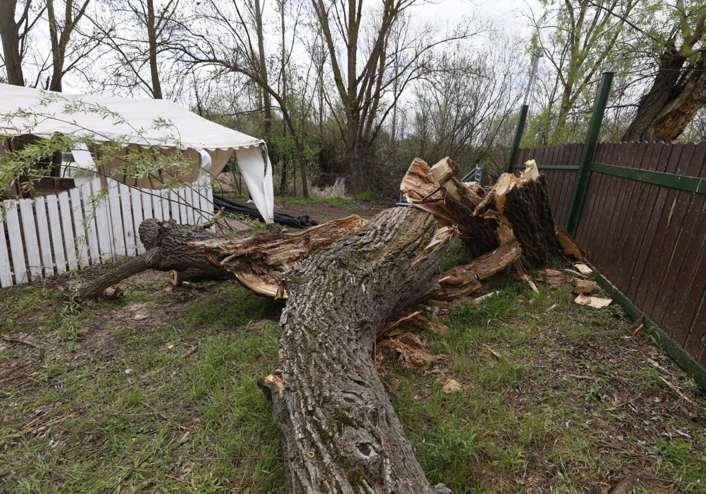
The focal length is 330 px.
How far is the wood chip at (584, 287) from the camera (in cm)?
345.5
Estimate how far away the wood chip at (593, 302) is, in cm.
325.0
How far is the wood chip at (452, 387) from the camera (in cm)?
228.3
